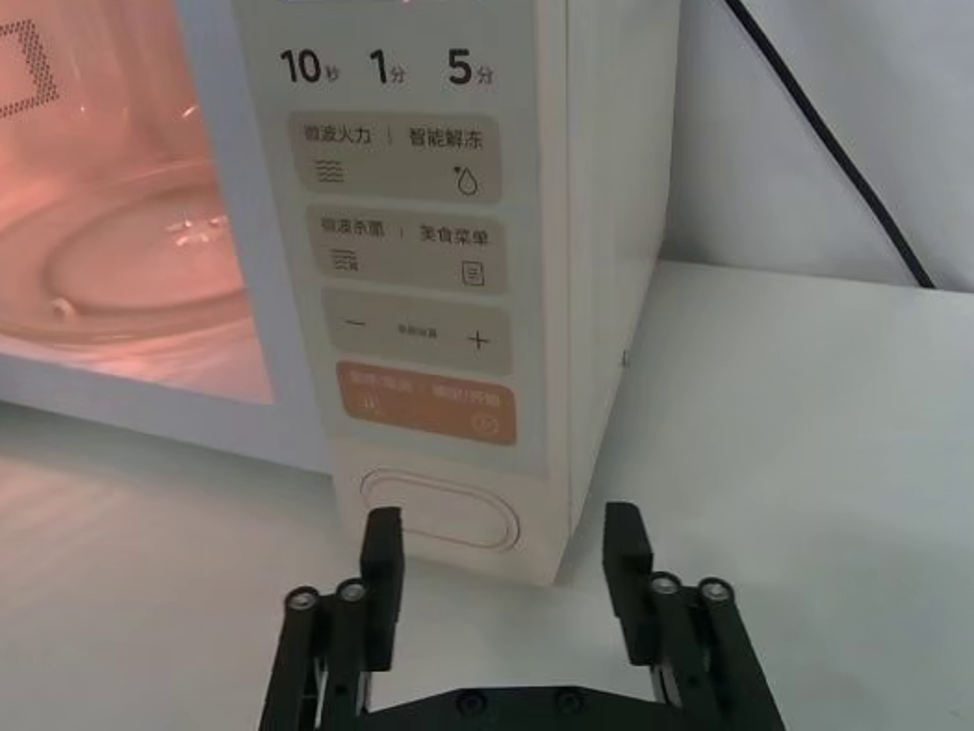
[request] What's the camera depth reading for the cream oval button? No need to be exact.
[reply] ~25cm
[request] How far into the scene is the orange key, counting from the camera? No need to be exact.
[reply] ~23cm
